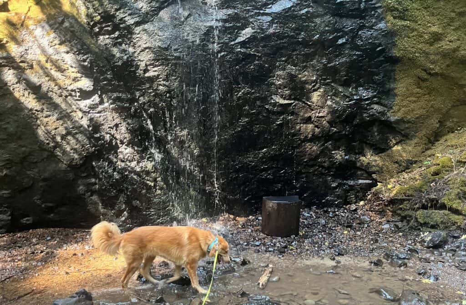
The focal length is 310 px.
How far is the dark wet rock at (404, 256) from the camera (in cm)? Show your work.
Endpoints: (395, 255), (410, 256)
Physical span ≈ 25.2 cm
Span in pixels = sqrt((410 - 395)^2 + (256 - 255)^2) = 15 px
Depth = focal length * physical span / span in pixels = 310 * 25.2 / 15 = 520.8 cm
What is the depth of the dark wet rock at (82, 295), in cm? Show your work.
Endpoints: (71, 295), (92, 299)
Physical span ≈ 26.2 cm
Span in pixels = sqrt((92 - 71)^2 + (299 - 295)^2) = 21 px
Depth = focal length * physical span / span in pixels = 310 * 26.2 / 21 = 386.8 cm
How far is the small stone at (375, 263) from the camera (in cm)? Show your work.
Endpoints: (369, 262), (383, 262)
Physical span ≈ 22.6 cm
Span in pixels = 383 - 369 = 14 px
Depth = focal length * physical span / span in pixels = 310 * 22.6 / 14 = 500.4 cm
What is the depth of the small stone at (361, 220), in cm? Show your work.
Endpoints: (353, 220), (370, 219)
Physical span ≈ 35.4 cm
Span in pixels = sqrt((370 - 353)^2 + (220 - 219)^2) = 17 px
Depth = focal length * physical span / span in pixels = 310 * 35.4 / 17 = 645.5 cm
